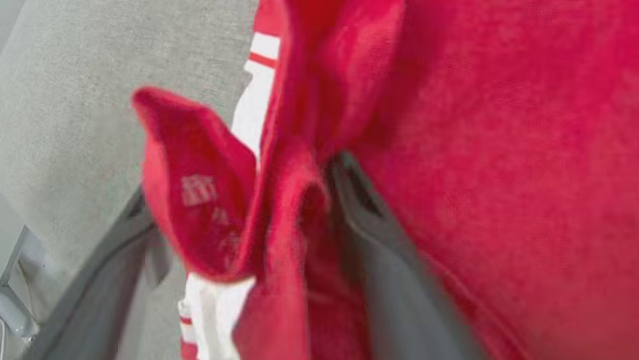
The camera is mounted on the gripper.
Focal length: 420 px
Of the spot at (x=42, y=87) and the spot at (x=81, y=303), the more distant from the viewpoint is the spot at (x=42, y=87).
Of the spot at (x=81, y=216) and the spot at (x=160, y=222), the more distant from the viewpoint is the spot at (x=81, y=216).
Of the spot at (x=515, y=217) and the spot at (x=54, y=13), the more distant from the viewpoint is the spot at (x=54, y=13).
From the lens, the spot at (x=487, y=47) is about 124 mm away.
The distance separating the spot at (x=42, y=87) and the spot at (x=487, y=47) is roughly 327 mm.
